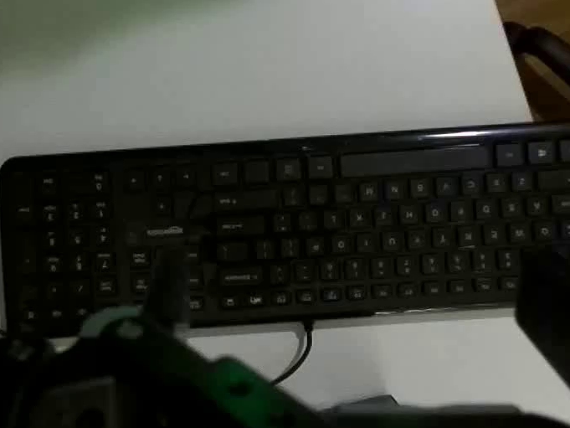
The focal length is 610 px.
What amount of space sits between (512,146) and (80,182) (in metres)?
0.32

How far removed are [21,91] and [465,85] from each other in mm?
340

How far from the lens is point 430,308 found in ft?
1.54

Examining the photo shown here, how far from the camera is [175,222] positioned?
453 millimetres

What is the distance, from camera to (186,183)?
1.486ft

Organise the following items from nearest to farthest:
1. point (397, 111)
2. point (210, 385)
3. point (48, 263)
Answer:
point (210, 385) → point (48, 263) → point (397, 111)

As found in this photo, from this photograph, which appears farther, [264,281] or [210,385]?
[264,281]

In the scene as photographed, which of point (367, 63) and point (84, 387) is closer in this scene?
point (84, 387)

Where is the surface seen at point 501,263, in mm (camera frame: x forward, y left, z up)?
(471, -159, -37)

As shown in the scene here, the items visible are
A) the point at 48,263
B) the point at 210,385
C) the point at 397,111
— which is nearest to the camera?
the point at 210,385

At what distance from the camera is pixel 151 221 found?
0.45m

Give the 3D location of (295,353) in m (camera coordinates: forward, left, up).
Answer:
(0.486, -0.007, -0.110)

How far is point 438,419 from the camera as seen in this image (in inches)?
3.84

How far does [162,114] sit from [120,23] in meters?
0.08

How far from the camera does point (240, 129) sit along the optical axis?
471mm

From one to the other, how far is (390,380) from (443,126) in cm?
20.3

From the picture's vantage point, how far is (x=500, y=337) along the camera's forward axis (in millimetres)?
499

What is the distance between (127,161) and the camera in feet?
1.48

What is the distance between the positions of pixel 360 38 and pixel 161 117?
0.536 feet

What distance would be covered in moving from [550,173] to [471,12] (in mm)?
134

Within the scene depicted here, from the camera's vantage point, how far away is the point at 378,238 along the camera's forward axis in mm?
466

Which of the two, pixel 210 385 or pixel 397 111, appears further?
pixel 397 111

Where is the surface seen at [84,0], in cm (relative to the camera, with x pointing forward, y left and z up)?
(45.5, 15.2, 16.3)
